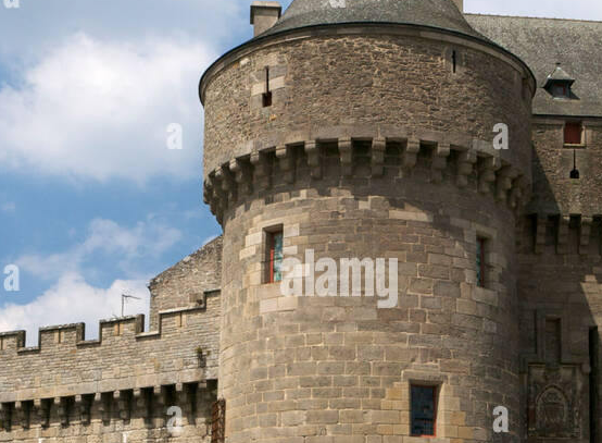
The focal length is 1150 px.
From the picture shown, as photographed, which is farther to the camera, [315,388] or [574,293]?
[574,293]

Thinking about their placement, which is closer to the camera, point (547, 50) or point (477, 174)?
point (477, 174)

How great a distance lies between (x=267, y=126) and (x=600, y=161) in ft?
27.7

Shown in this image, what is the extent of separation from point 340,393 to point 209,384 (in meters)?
6.13

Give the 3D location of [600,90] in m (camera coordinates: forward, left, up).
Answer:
(28.53, -7.38, 3.20)

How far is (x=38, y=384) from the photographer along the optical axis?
3049 centimetres

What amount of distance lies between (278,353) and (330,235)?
254 centimetres

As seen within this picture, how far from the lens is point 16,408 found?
1211 inches

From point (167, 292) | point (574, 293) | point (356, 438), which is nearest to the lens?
point (356, 438)

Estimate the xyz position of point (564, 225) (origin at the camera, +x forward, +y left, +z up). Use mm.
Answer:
(26484, -6089, -99)

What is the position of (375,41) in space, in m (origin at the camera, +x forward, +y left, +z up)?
(23.15, -1.48, 3.53)

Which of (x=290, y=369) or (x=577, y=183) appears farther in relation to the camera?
(x=577, y=183)

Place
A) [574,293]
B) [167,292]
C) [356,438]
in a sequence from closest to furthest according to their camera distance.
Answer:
[356,438], [574,293], [167,292]

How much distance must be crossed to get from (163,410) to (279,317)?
6.66 m

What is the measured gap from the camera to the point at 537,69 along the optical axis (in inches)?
1149

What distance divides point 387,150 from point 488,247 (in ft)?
10.0

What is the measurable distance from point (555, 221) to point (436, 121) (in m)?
5.10

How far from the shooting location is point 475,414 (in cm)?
2227

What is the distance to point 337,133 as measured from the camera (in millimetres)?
22750

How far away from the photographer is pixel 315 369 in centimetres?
2208

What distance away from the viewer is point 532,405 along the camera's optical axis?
82.8 ft

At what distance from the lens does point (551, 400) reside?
2536cm

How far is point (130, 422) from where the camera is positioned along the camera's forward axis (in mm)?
28592
